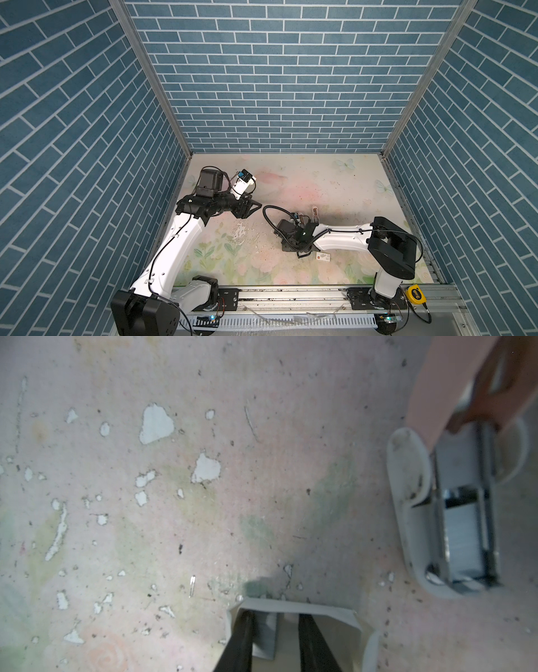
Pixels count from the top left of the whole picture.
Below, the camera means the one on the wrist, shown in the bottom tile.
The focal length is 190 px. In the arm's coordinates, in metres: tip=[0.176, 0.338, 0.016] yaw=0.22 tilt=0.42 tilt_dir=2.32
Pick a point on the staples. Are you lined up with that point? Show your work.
Staples: at (265, 639)
Spot straight below the gripper: (271, 620)
Offset right in the picture ~ -0.003 m
Offset up in the picture ~ -0.008 m
Picture right, in the arm's axes = (cos(yaw), sin(yaw)) = (cos(0.22), sin(0.22)) = (0.976, 0.218)
Picture up, in the arm's axes = (-sin(yaw), cos(yaw)) = (-0.218, 0.976)
Move = offset right * picture right + offset up * picture up = -0.003 * (0.976, 0.218) + (-0.008) * (-0.218, 0.976) = (-0.001, -0.008) m
Target = tip + move = (0.176, 0.338) + (-0.001, -0.008) = (0.175, 0.330) m
Distance to move = sqrt((-0.001)**2 + (-0.008)**2) = 0.008 m
Lined up (within 0.02 m)? 0.008 < 0.02, so yes
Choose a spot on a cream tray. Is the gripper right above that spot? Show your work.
Cream tray: at (320, 610)
Spot straight below the gripper: (271, 620)
Offset right in the picture ~ 0.023 m
Offset up in the picture ~ 0.007 m
Picture right, in the arm's axes = (cos(yaw), sin(yaw)) = (cos(0.22), sin(0.22)) = (0.976, 0.218)
Picture up, in the arm's axes = (-sin(yaw), cos(yaw)) = (-0.218, 0.976)
Move = offset right * picture right + offset up * picture up = 0.023 * (0.976, 0.218) + 0.007 * (-0.218, 0.976) = (0.021, 0.012) m
Target = tip + move = (0.176, 0.338) + (0.021, 0.012) = (0.197, 0.350) m
Distance to move = sqrt(0.021**2 + 0.012**2) = 0.024 m
Lined up (within 0.02 m)? 0.024 >= 0.02, so no
